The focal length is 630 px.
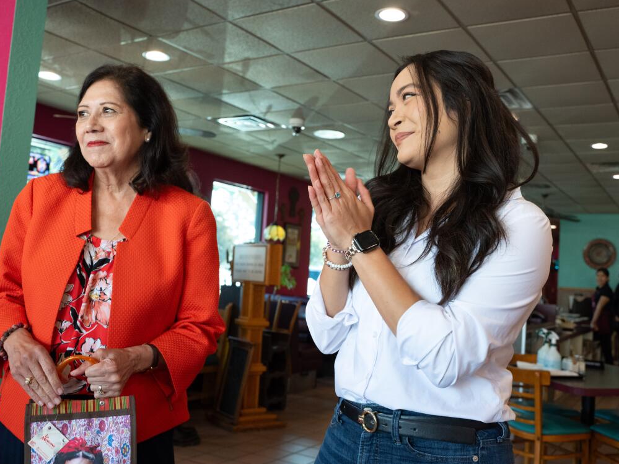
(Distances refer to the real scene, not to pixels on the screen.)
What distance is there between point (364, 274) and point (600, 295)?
9683 millimetres

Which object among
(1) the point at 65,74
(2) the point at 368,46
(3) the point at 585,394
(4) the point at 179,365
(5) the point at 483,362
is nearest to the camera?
(5) the point at 483,362

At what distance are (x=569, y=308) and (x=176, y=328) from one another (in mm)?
13541

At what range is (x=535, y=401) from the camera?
3.73 metres

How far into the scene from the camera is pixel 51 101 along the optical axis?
7.21 meters

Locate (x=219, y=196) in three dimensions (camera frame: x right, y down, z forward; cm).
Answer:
(-146, -57, 1016)

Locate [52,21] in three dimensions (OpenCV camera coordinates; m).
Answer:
(-1.93, -1.58, 4.70)

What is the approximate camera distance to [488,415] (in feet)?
3.65

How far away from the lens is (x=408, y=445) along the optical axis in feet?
3.62

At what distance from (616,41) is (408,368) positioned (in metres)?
4.17

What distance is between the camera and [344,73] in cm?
550

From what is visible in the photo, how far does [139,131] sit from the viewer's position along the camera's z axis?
1689mm

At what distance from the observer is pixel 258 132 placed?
26.3ft

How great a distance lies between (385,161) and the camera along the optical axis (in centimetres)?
148

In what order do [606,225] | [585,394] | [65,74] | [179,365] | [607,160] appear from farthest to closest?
[606,225] → [607,160] → [65,74] → [585,394] → [179,365]

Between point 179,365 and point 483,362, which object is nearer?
point 483,362

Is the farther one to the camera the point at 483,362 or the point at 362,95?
the point at 362,95

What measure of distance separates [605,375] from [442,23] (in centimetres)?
261

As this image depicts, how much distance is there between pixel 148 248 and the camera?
61.5 inches

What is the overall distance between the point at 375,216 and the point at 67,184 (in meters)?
0.85

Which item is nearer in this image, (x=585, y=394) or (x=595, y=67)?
(x=585, y=394)

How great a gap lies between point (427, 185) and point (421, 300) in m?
0.34

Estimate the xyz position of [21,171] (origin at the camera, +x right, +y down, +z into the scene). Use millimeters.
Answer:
(-1216, -254, 2638)
